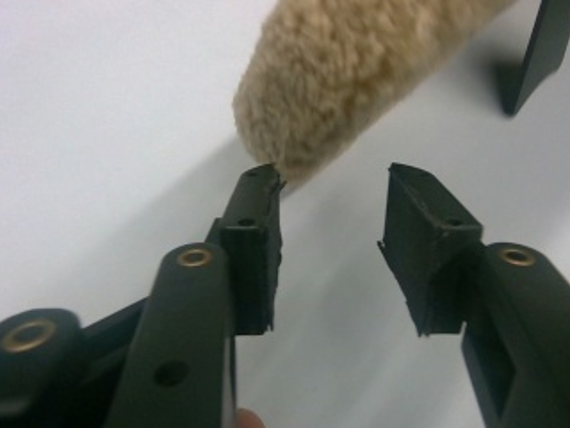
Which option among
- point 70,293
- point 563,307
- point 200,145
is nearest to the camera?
point 563,307

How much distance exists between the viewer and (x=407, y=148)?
0.563ft

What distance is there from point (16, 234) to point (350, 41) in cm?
13.7

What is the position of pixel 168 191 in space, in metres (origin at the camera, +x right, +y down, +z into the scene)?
(-0.047, -0.009, 0.159)

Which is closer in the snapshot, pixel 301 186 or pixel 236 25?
pixel 301 186

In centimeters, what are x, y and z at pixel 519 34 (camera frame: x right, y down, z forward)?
(12.9, -9.9, 20.4)

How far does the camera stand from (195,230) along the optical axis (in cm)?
15.3

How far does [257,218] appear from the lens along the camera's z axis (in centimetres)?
8.4

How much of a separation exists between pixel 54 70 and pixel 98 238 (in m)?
0.09

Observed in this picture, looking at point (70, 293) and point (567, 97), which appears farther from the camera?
point (567, 97)

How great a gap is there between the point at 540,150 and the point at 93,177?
7.83 inches

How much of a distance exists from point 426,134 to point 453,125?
0.01 meters

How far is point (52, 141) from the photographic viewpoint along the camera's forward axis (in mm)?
166

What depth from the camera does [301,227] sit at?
6.09 inches

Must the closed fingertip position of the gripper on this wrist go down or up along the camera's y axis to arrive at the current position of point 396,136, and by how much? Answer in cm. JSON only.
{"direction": "up", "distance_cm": 3.1}

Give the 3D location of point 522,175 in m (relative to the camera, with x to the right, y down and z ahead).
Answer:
(0.108, -0.017, 0.168)

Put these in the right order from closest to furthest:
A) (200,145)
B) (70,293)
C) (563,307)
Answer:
(563,307)
(70,293)
(200,145)

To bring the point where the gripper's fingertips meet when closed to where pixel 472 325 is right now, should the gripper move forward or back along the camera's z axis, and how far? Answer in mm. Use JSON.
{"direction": "back", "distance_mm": 30}

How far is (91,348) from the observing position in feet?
0.22

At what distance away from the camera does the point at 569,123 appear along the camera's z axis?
0.18m

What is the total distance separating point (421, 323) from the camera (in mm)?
87

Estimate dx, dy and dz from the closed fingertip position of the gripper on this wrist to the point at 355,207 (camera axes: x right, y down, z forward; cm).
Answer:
(1.8, 0.2, 5.2)

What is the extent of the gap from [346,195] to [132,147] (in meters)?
0.09

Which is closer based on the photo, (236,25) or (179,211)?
(179,211)

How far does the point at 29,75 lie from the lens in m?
0.18

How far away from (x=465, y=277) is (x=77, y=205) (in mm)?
142

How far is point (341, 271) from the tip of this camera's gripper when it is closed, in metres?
0.05
